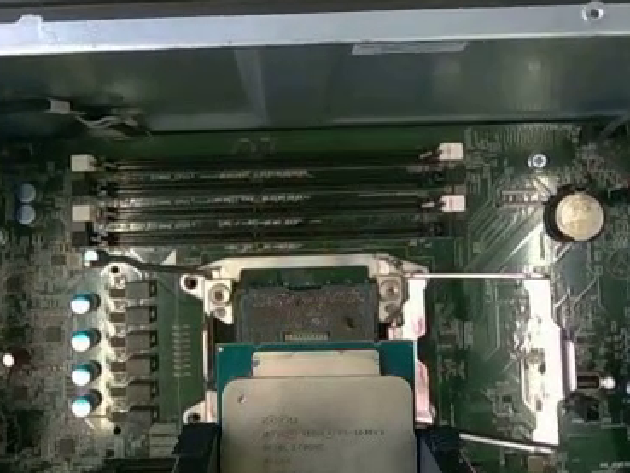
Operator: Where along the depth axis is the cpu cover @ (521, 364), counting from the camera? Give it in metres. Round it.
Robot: The cpu cover @ (521, 364) sits 0.29m from the camera.
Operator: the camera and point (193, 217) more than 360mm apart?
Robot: Nope
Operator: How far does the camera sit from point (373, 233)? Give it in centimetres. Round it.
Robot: Measured from the camera, point (373, 233) is 28cm away.
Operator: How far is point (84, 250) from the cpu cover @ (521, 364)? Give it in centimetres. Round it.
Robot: As the crow flies, point (84, 250) to the cpu cover @ (521, 364) is 19cm.
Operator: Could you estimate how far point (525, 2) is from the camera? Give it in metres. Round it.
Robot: The z-distance from the camera to point (525, 2) is 0.14m.
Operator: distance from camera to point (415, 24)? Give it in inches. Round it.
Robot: The estimated depth of point (415, 24) from the camera is 5in.
